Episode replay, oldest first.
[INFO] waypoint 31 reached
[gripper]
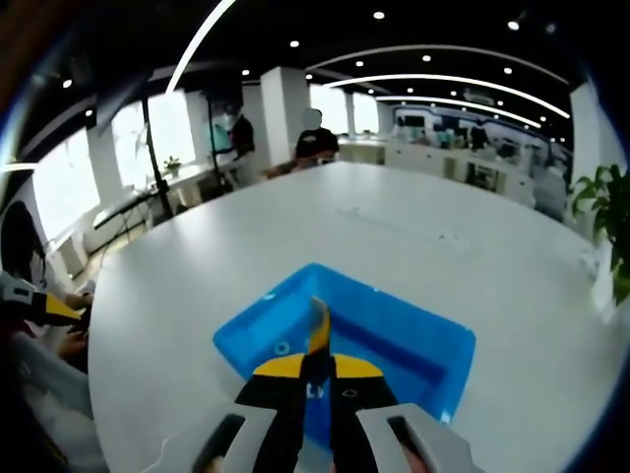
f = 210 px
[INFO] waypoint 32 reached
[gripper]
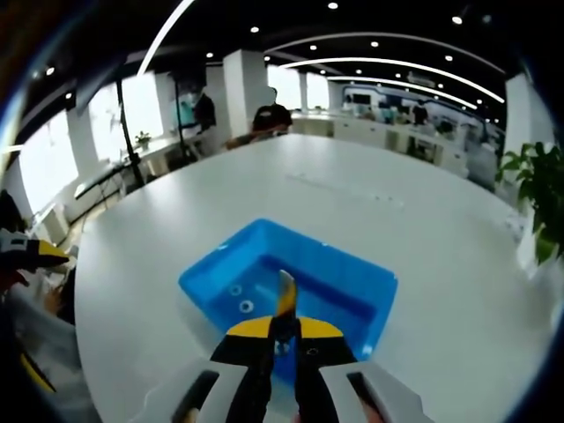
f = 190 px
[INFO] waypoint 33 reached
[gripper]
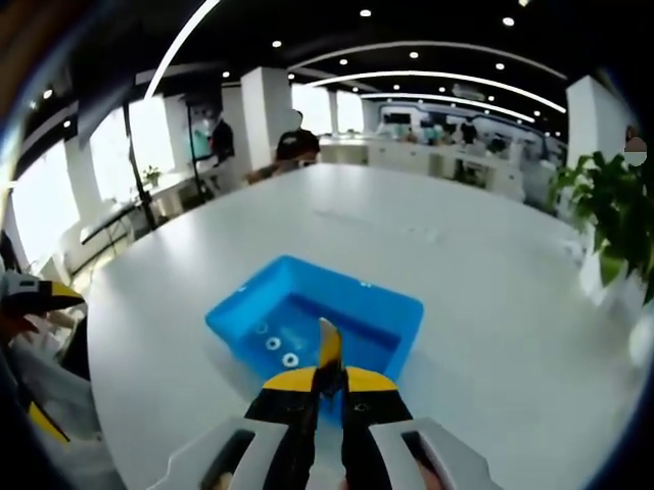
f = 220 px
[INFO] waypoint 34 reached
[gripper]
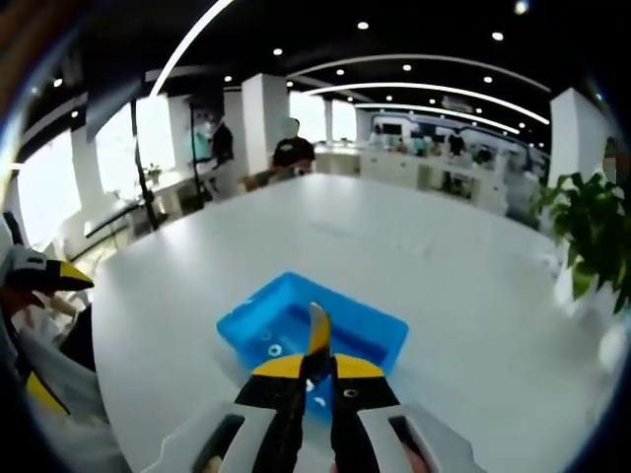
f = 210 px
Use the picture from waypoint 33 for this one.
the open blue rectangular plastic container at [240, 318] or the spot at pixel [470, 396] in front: The spot at pixel [470, 396]
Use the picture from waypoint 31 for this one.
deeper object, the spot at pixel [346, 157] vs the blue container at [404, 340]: The spot at pixel [346, 157]
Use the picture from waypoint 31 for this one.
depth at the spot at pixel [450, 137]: 364 centimeters
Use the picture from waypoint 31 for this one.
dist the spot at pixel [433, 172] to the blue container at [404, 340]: 241 centimeters
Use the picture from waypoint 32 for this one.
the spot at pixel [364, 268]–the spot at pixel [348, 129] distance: 253 centimeters
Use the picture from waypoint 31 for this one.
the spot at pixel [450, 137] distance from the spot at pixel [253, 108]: 450 centimeters
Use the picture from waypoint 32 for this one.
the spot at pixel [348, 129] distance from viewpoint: 217 centimeters
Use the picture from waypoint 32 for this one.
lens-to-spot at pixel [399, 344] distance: 13 centimeters
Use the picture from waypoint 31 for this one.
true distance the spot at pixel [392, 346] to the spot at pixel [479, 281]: 18 centimeters
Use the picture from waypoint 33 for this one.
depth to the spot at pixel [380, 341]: 21 centimeters
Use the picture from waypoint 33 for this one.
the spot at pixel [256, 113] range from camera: 299 centimeters
